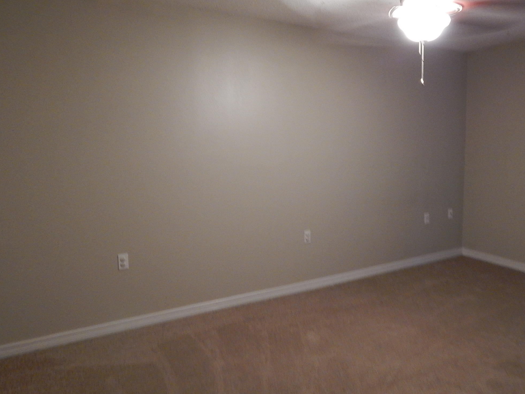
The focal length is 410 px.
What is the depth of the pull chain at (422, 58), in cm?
237.2
